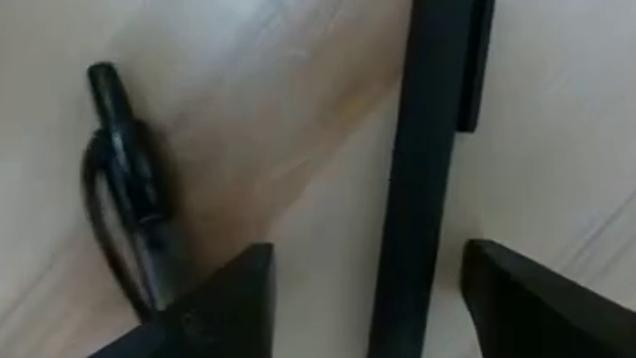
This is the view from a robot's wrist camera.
Q1. Say the depth of the black pen at <420, 160>. Answer in cm.
A1. 9.9 centimeters

Q2. Tell me how far into the scene point <579, 11> sits, measured from the camera. Answer in cm.
A2. 9.7 centimeters

Q3. Can you tell if point <134, 84> is more than 7 centimeters away from the camera?
A3. Yep

Q4. Looking at this photo, what's the depth of point <322, 55> (cm)?
A4. 10.1 centimeters

Q5. depth from camera for point <84, 275>
Answer in cm.
A5. 11.1 centimeters

Q6. For this image, determine the depth of point <266, 297>. Answer in cm.
A6. 9.3 centimeters

